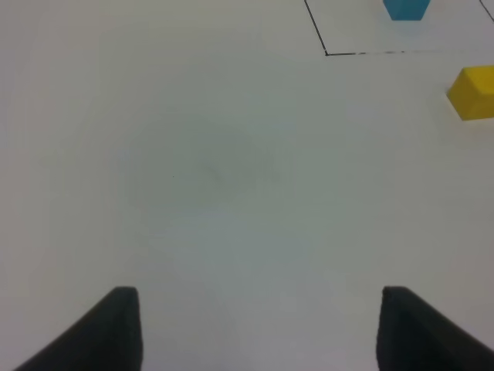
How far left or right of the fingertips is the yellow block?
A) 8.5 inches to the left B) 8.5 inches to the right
B) 8.5 inches to the right

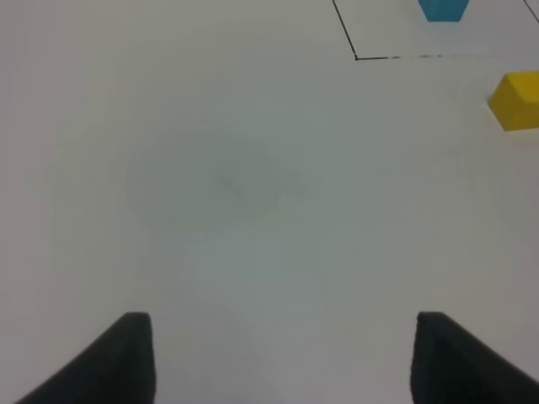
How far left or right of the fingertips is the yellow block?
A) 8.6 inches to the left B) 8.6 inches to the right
B) 8.6 inches to the right

